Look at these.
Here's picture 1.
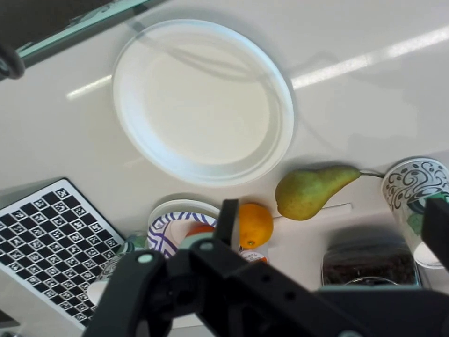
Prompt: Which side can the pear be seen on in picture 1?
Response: right

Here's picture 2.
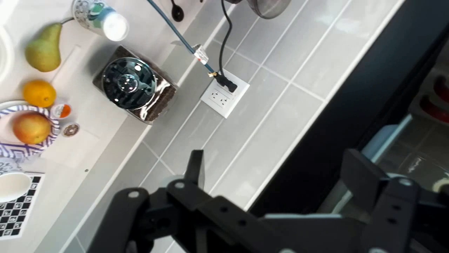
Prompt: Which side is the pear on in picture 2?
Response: left

